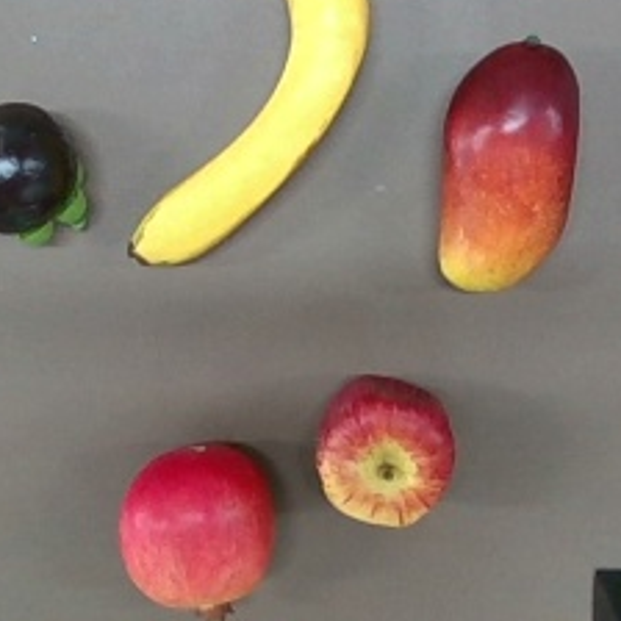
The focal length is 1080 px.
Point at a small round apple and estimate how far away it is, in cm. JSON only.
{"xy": [386, 450], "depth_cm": 50.1}
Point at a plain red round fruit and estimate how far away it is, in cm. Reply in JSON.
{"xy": [195, 514], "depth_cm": 49.9}
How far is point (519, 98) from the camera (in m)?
0.483
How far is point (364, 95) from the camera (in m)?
0.537
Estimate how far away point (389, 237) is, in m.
0.546
